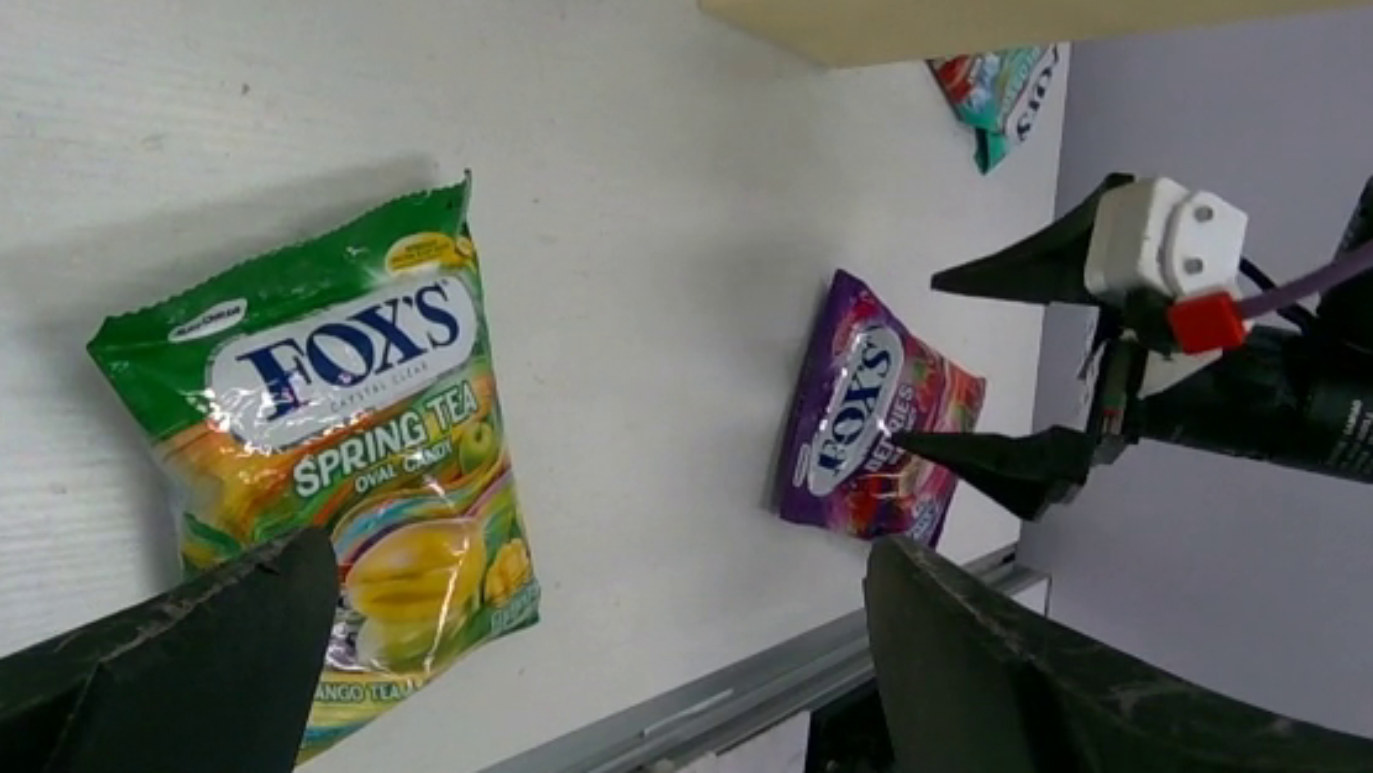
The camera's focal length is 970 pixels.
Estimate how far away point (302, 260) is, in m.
0.266
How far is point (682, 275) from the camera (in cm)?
43.3
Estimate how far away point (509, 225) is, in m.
0.356
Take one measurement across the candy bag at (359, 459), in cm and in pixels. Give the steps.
Actual size ≈ 13.8 cm
Opposite edges: (272, 253), (446, 665)
Size in the image = sqrt((446 - 272)^2 + (665 - 253)^2) = 447 px
